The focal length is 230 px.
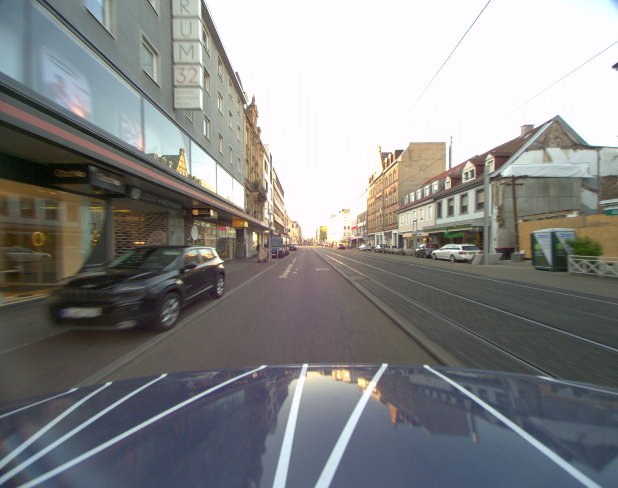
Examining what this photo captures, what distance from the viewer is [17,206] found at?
7978mm

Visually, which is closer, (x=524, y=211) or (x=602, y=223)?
(x=602, y=223)

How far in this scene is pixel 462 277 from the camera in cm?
1050

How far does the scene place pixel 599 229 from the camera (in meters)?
13.5

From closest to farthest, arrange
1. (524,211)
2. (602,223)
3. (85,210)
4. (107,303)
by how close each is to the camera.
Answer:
(107,303) < (85,210) < (602,223) < (524,211)

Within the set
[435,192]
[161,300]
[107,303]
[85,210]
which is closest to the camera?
[107,303]

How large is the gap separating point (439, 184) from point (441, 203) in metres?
3.19

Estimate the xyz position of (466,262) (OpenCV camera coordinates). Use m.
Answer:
(12.92, 1.53, 19.60)

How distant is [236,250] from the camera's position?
2142 centimetres

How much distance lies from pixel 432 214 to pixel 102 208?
109ft

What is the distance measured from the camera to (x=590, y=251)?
437 inches

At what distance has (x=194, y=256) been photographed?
18.6 ft

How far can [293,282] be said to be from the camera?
1025cm

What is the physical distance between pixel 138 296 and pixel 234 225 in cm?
1613

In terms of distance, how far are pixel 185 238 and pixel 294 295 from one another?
26.8 ft

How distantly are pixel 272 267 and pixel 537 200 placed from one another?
2307cm

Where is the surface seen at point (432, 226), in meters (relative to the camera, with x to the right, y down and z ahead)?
(14.46, -1.99, 27.88)

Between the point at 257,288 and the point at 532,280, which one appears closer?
the point at 257,288

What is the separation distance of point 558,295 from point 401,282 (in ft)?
14.3

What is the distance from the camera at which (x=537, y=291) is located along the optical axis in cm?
749

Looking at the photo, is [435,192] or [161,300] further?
[435,192]

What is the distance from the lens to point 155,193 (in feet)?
27.5

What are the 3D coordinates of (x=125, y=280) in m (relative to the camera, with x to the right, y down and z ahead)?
(-3.36, 0.67, 4.23)
